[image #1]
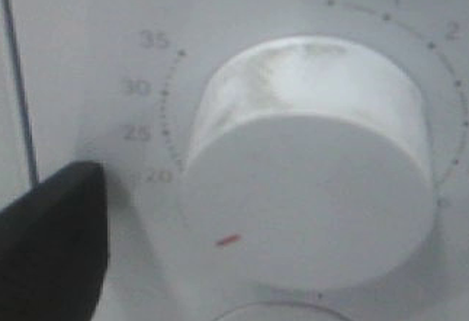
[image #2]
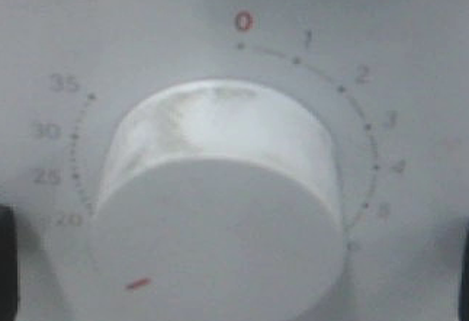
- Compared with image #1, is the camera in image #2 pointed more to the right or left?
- right
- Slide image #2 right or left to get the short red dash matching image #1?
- right
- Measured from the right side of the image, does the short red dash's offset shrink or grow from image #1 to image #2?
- grow
